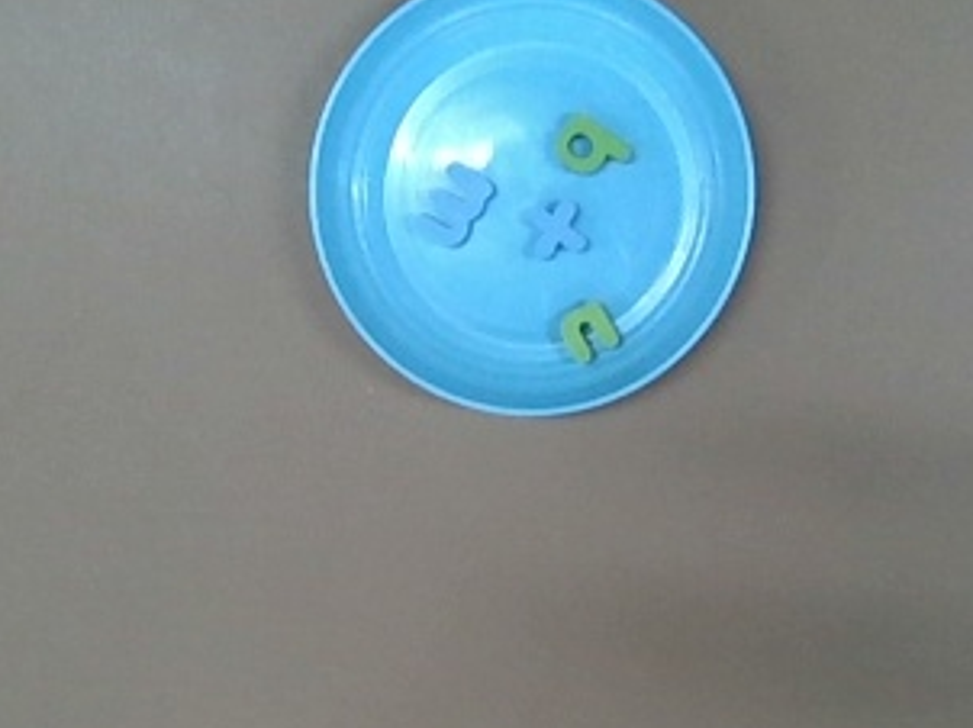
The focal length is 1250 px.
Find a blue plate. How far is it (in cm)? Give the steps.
Position in the image: (481, 66)
Opposite edges: (310, 191), (755, 191)
Span in the image = 755 - 310 = 445 px
Physical span ≈ 20.0 cm
Depth = focal length × physical span / span in the image = 1250 × 20.0 / 445 = 56.2 cm
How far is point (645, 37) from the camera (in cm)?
55.2
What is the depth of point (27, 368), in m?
0.599
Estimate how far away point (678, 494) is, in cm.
60.6
